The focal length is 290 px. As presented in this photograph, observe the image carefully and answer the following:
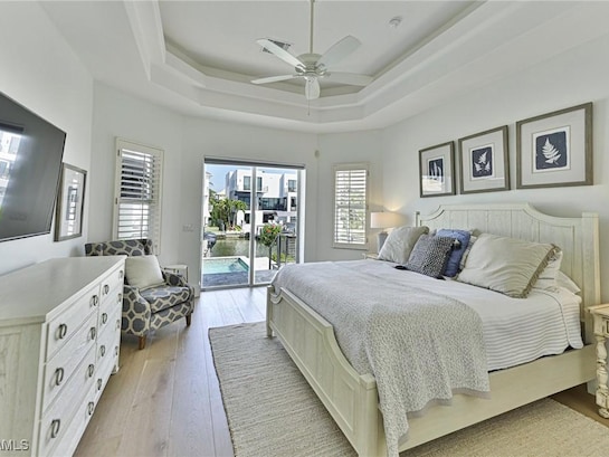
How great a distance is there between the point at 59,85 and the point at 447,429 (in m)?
3.89

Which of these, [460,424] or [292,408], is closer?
[460,424]

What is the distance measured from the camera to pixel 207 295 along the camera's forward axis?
4812 millimetres

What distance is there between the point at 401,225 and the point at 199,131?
3619 mm

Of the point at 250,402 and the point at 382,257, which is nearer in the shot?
the point at 250,402

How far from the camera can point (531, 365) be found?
1862 mm

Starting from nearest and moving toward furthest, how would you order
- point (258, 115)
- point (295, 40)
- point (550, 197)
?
point (550, 197) → point (295, 40) → point (258, 115)

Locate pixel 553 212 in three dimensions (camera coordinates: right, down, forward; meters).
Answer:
(2.37, -0.15, 2.67)

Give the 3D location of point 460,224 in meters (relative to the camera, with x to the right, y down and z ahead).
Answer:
(1.91, -0.05, 3.45)

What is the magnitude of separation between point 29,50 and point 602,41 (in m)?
4.44

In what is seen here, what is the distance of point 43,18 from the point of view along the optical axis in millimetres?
2230

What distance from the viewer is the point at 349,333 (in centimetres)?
169

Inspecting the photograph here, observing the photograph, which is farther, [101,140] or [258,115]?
[258,115]

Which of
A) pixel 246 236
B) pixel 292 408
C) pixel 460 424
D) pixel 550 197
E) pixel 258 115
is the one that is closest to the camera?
pixel 460 424

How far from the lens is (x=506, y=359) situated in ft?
5.87

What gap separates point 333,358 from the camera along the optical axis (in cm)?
175

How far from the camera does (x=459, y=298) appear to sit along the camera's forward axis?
197cm

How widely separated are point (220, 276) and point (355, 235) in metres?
2.58

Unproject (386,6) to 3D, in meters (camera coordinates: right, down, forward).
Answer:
(0.79, -2.14, 2.75)

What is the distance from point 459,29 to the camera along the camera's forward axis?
107 inches

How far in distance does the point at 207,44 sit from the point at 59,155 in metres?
2.22

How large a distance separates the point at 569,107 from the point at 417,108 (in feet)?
6.16

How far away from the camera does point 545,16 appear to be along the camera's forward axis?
223cm
